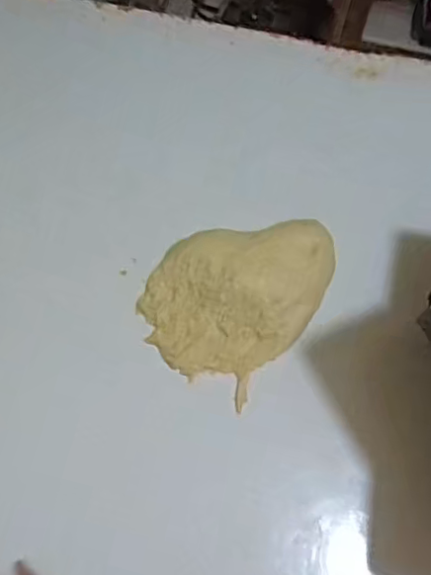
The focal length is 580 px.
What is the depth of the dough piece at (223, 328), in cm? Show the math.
Opposite edges: (307, 220), (189, 381)
Actual size ≈ 27.5 cm
Size in the image = √((307 - 189)² + (381 - 220)²) = 200 px
Depth = focal length × actual size / size in the image = 580 × 27.5 / 200 = 79.8 cm
